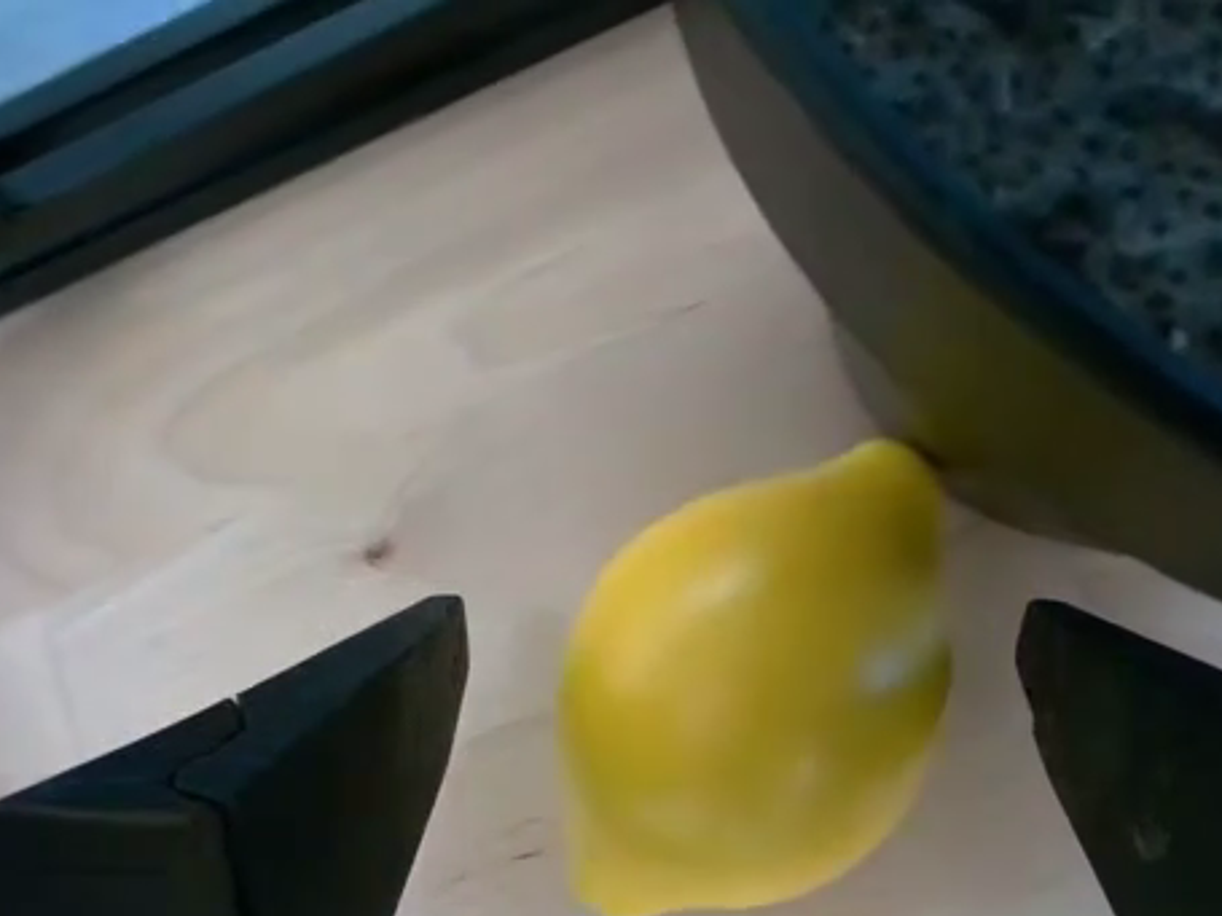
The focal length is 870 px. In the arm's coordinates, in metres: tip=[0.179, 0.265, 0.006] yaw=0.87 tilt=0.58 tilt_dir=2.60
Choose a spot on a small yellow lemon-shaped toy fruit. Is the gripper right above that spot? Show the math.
Small yellow lemon-shaped toy fruit: at (756, 683)
Going straight down, the gripper lands at: (726, 644)
Offset right in the picture ≈ 0.003 m
Offset up in the picture ≈ -0.005 m
Picture right, in the arm's axes = (cos(yaw), sin(yaw)) = (cos(0.87), sin(0.87)) = (0.645, 0.764)
Picture up, in the arm's axes = (-sin(yaw), cos(yaw)) = (-0.764, 0.645)
Move = offset right × picture right + offset up × picture up = 0.003 × (0.645, 0.764) + (-0.005) × (-0.764, 0.645) = (0.006, -0.001) m
Goal = tip + move = (0.179, 0.265) + (0.006, -0.001) = (0.185, 0.264) m
Length of the move = √(0.006² + (-0.001)²) = 0.006 m
Lined up (within 0.02 m)? 0.006 < 0.02, so yes
